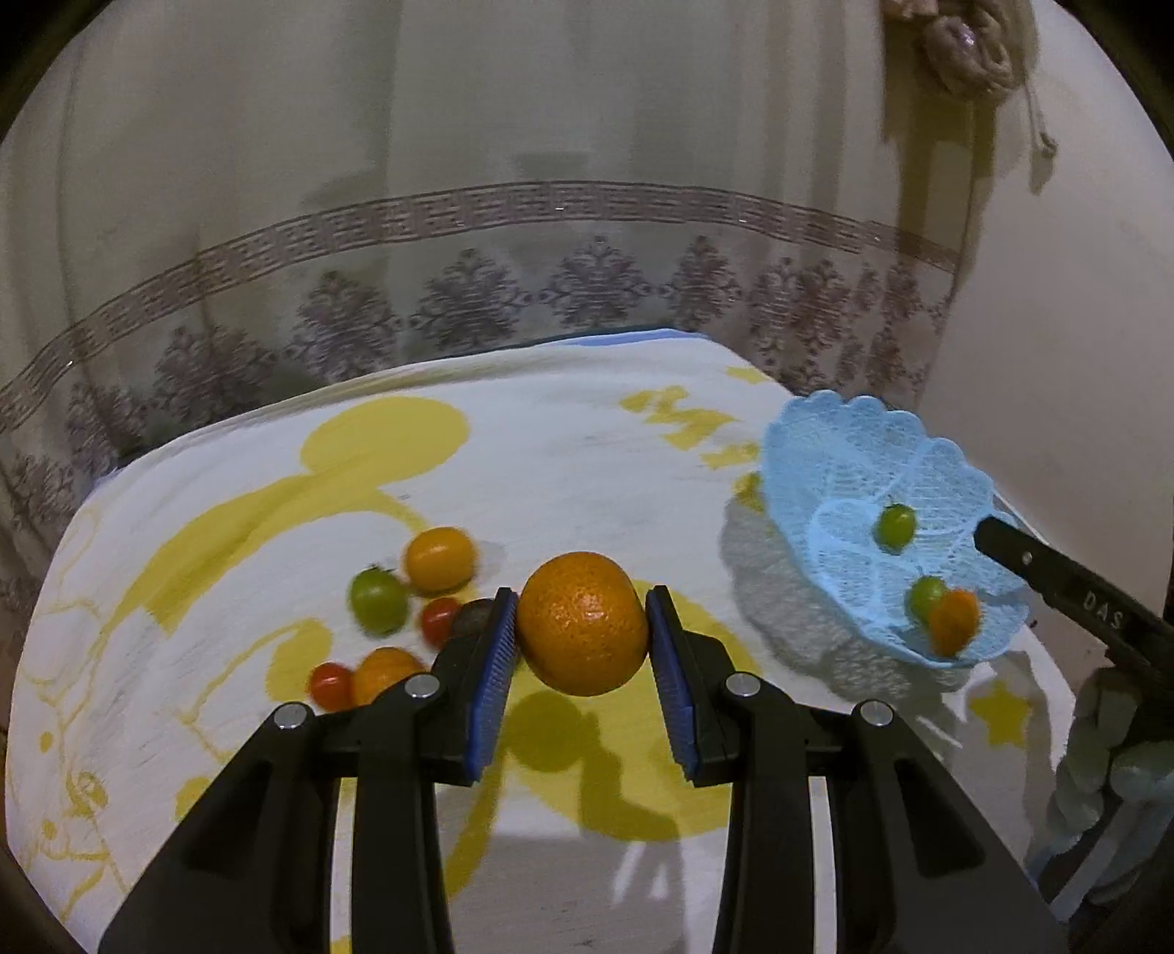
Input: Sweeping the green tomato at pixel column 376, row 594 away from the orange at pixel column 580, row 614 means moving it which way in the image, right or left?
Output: left
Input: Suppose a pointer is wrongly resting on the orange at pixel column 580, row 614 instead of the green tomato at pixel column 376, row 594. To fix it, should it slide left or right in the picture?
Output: left
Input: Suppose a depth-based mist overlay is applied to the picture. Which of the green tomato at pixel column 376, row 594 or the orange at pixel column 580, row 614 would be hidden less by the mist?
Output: the orange
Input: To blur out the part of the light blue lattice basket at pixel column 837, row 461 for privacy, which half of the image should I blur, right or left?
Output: right
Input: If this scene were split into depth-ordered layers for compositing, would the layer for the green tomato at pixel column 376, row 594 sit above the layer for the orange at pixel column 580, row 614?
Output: no
